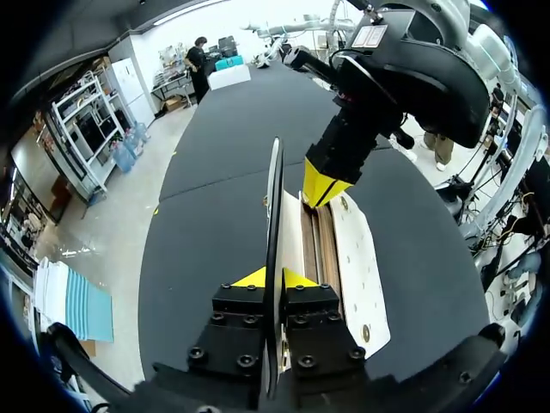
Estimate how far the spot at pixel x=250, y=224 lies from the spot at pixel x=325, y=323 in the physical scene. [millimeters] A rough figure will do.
290
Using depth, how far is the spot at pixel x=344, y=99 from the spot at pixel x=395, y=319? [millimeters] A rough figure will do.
303
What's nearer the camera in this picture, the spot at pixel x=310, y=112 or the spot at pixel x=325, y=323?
spot at pixel x=325, y=323
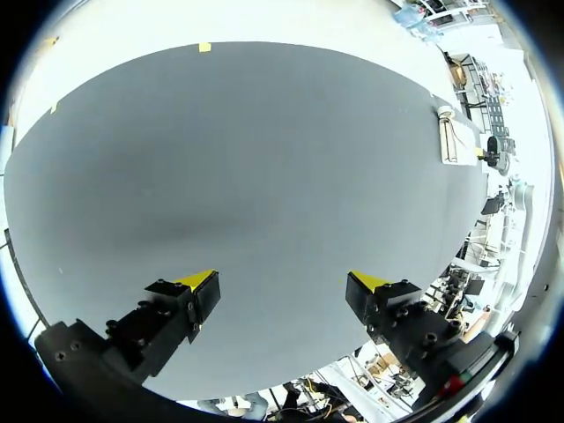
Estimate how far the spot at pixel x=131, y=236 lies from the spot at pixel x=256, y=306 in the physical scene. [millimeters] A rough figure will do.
202
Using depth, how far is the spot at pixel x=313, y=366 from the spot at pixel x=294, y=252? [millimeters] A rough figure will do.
349
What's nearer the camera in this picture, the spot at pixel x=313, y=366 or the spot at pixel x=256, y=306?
spot at pixel x=256, y=306
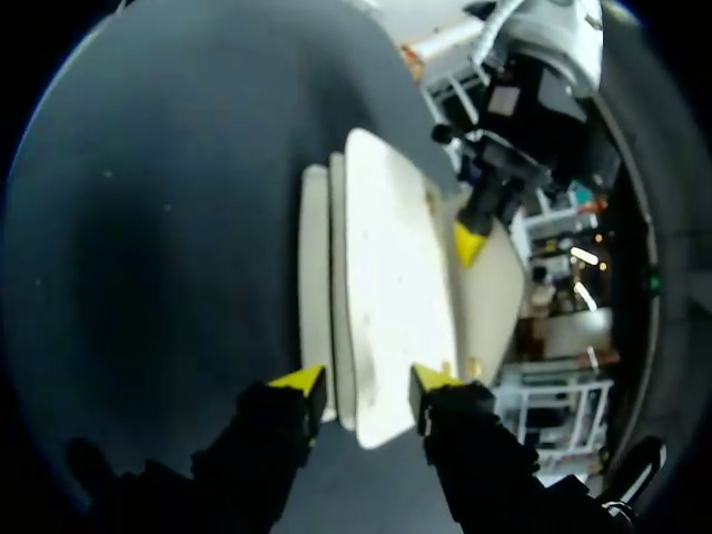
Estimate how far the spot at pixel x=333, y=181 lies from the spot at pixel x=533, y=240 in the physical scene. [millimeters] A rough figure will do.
3010
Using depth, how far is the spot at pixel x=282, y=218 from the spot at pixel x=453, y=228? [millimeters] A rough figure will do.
161
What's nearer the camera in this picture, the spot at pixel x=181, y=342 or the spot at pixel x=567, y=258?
spot at pixel x=181, y=342
